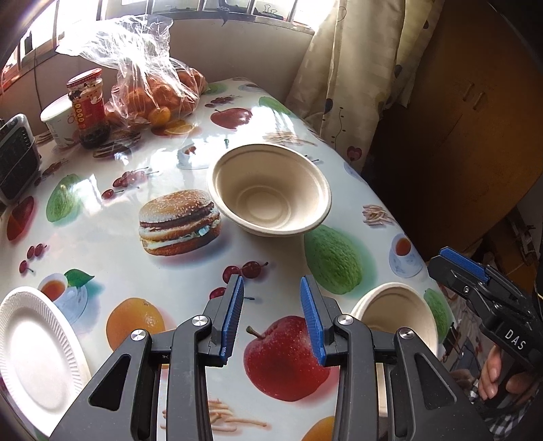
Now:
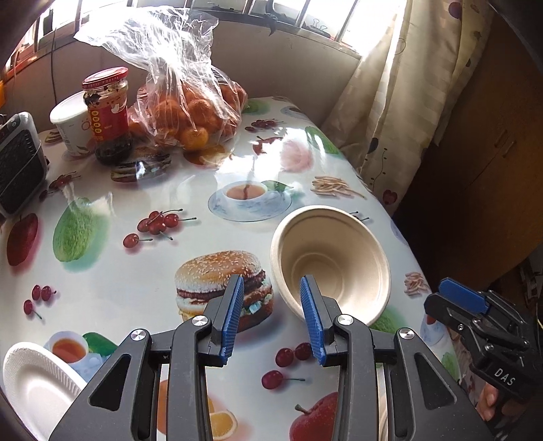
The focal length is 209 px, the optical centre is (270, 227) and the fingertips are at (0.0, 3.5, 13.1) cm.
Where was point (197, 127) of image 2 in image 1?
[160, 106]
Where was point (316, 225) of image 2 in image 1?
[256, 160]
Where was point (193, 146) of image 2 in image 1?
[158, 122]
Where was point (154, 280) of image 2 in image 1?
[123, 218]
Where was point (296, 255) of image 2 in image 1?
[240, 187]
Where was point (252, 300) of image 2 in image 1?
[201, 225]
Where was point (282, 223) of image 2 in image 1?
[219, 155]
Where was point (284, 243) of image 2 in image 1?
[222, 172]
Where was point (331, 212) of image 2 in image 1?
[269, 147]
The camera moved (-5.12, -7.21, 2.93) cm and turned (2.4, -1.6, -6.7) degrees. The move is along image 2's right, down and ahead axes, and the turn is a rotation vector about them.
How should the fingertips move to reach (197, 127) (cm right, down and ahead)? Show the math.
Same point in image 1: (160, 106)
Lens distortion: too large to triangulate
Depth by eye ≈ 26.1 cm
Right of the camera ≈ -10.4 cm
Down from the camera ≈ -14.4 cm
From the fingertips = (right, down, depth) - fingertips = (-10.4, -14.4, 26.1) - (0.0, 3.5, 13.1) = (-10.4, -17.9, 13.0) cm
Between the fingers? no
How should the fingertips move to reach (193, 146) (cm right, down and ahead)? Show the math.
Same point in image 1: (158, 122)
Lens distortion: too large to triangulate
Depth by eye ≈ 27.3 cm
Right of the camera ≈ -11.1 cm
Down from the camera ≈ -11.8 cm
From the fingertips = (right, down, depth) - fingertips = (-11.1, -11.8, 27.3) - (0.0, 3.5, 13.1) = (-11.1, -15.3, 14.2) cm
Between the fingers? no
